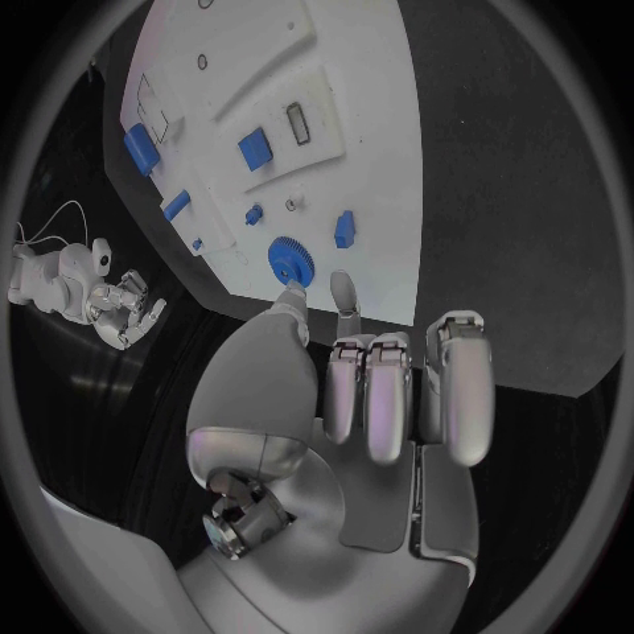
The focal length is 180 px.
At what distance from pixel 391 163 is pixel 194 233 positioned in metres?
0.288

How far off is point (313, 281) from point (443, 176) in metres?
0.173

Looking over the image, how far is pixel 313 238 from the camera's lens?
0.583ft

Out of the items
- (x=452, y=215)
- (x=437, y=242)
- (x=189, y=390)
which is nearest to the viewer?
(x=452, y=215)

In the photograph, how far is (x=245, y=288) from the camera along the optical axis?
0.338 m

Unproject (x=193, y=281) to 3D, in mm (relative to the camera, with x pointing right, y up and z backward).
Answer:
(-394, 89, -473)

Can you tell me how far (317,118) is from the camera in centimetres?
8.8

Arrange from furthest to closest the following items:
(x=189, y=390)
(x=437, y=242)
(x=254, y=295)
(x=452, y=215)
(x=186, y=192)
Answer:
(x=189, y=390) > (x=254, y=295) > (x=186, y=192) > (x=437, y=242) > (x=452, y=215)

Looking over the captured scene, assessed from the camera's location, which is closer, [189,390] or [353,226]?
[353,226]

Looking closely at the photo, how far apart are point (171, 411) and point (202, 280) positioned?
1.083 m

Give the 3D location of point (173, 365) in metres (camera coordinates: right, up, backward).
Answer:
(-1.143, -0.298, -1.104)

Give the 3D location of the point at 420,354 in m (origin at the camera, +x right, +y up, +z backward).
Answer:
(0.153, -0.045, -0.244)

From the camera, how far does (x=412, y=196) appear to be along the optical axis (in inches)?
4.19

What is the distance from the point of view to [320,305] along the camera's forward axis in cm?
26.4

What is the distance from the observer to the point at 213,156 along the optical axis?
0.461 feet

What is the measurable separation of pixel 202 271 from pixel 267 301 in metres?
0.205

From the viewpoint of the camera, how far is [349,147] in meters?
0.101

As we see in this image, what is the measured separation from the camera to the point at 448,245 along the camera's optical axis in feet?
0.393

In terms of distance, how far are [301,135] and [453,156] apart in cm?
10.2

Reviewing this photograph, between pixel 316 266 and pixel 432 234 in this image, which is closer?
pixel 432 234

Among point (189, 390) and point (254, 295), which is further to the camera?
point (189, 390)

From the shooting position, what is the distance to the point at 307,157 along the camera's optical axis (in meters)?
0.112
